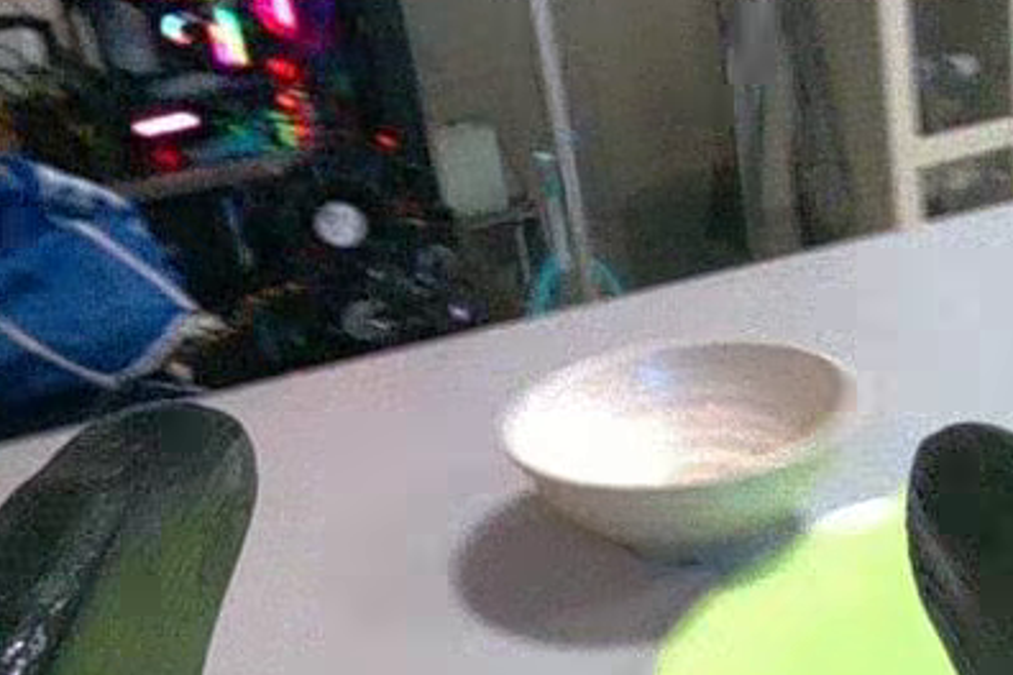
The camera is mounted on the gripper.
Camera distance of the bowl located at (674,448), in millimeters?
497
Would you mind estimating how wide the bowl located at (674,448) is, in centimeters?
13.2
